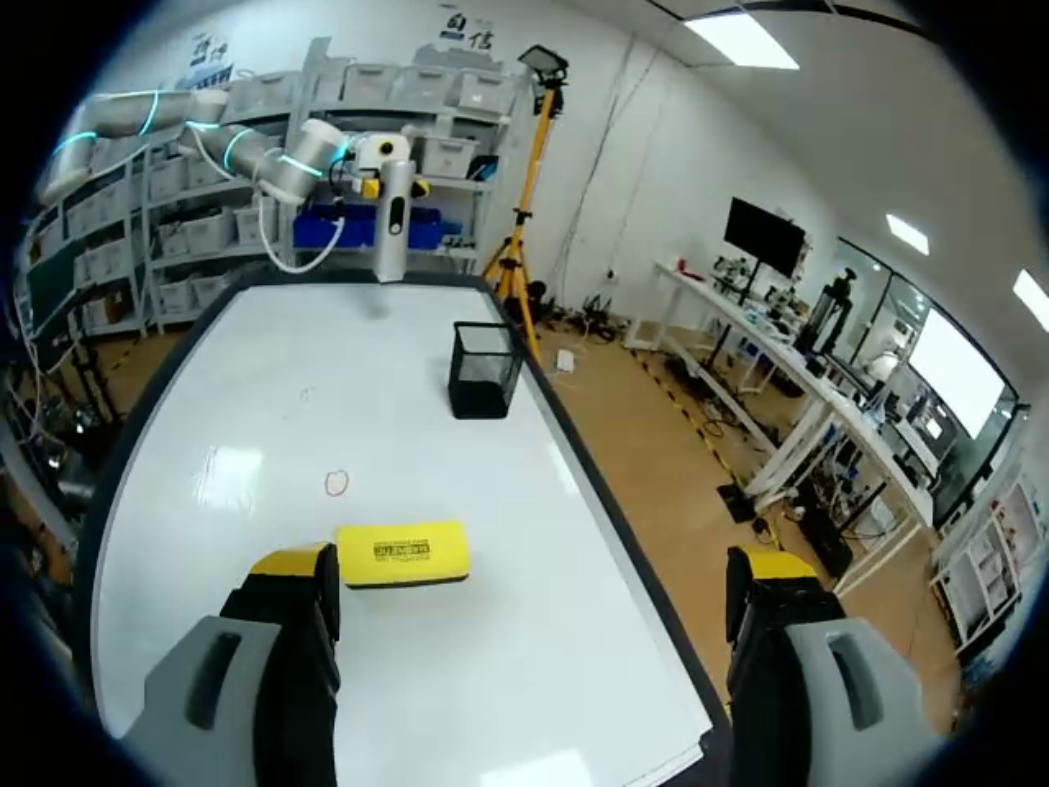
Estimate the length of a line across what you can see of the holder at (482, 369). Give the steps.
Physical span ≈ 11.8 cm
Edge pixels: (485, 323), (485, 418)
Apparent span = 418 − 323 = 95 px
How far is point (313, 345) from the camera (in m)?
0.460
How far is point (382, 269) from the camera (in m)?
0.450
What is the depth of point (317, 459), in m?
0.311
